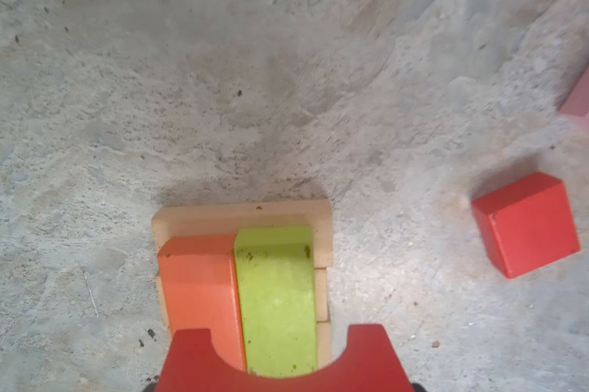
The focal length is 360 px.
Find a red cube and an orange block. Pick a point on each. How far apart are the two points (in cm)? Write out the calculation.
Red cube: pixel (526, 218), depth ≈ 14.0 cm
Orange block: pixel (196, 260), depth ≈ 13.4 cm
Offset across the image ≈ 12.8 cm
Depth offset = 14.0 − 13.4 = 0.6 cm
Total distance = √(offset across the image² + depth offset²) = √(12.8² + 0.6²) = 12.8 cm
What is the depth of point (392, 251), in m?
0.162
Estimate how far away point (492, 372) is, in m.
0.181
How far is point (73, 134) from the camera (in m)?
0.151
